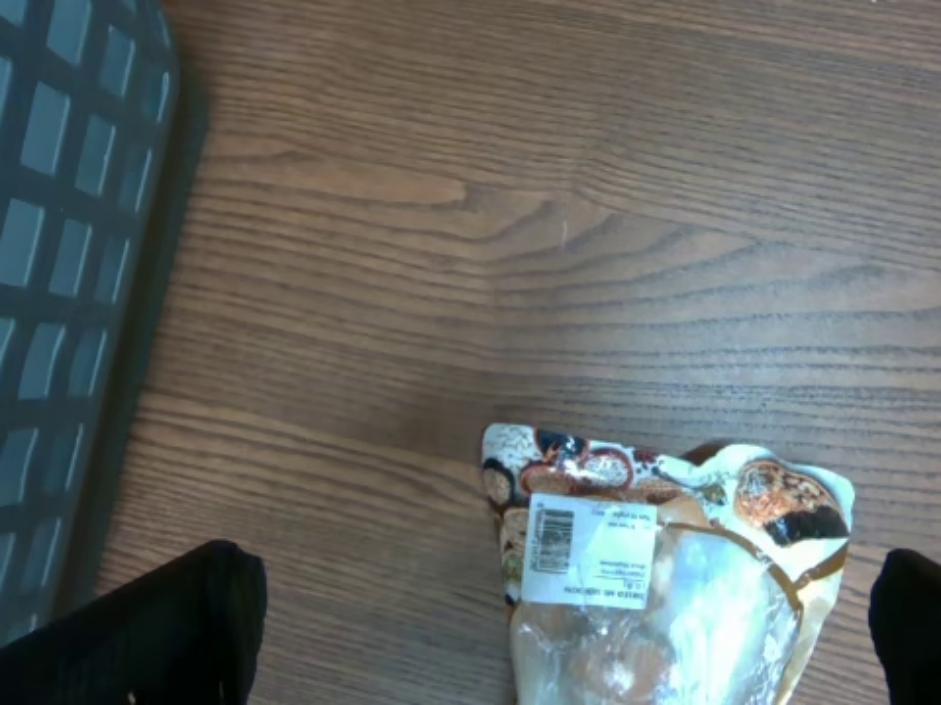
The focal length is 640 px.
> How far should the jaws open to grab the white label?
(a) 100 millimeters
(b) 22 millimeters
(c) 47 millimeters
(d) 211 millimeters
c
> Need depth of the white label from the camera.
(a) 158 millimeters
(b) 240 millimeters
b
